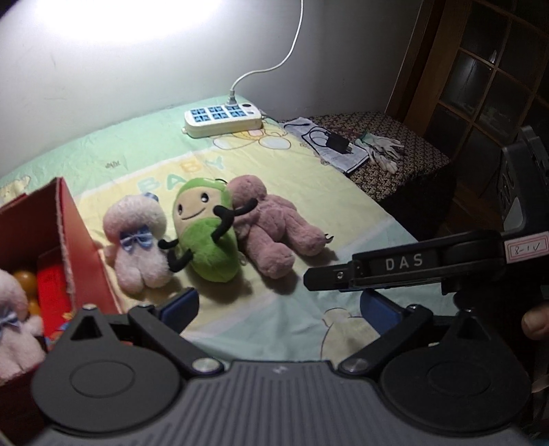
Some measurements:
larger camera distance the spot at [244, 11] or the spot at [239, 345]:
spot at [244, 11]
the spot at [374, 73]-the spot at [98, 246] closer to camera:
spot at [98, 246]
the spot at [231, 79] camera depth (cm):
63.8
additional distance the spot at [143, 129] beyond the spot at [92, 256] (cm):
27.2
